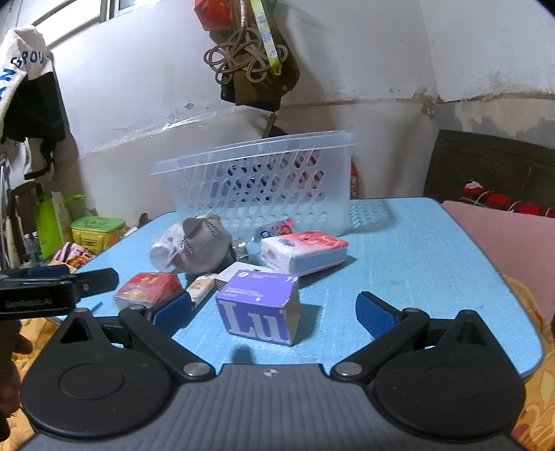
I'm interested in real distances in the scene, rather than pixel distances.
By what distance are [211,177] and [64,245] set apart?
101.7cm

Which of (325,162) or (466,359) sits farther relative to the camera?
(325,162)

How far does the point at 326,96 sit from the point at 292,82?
260 mm

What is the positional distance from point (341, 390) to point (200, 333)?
160 mm

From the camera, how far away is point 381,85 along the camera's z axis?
0.932 metres

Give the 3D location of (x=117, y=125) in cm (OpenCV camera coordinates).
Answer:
(-68.6, -46.7, 90.1)

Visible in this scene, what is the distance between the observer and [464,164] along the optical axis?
822mm

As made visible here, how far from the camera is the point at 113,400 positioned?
0.128 ft

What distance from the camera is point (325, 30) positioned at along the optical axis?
82.8cm

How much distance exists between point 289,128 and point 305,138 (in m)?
0.794

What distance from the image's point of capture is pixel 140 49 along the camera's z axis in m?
0.786

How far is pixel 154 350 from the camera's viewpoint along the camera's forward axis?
63mm

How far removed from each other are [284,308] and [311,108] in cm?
99.0

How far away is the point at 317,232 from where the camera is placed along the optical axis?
0.862 ft

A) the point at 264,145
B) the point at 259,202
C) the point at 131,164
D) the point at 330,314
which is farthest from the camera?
the point at 131,164

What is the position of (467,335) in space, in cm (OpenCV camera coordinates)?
(7.0, 3.7, 6.9)

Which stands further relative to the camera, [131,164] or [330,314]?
[131,164]

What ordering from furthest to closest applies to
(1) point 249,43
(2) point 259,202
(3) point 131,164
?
(3) point 131,164 > (1) point 249,43 > (2) point 259,202

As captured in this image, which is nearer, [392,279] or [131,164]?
[392,279]

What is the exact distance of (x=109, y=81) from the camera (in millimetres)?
820

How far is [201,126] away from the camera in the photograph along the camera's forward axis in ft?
3.101

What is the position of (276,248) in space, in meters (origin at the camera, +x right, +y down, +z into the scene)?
(0.001, 0.014, 0.226)

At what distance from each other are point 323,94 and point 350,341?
102.3cm
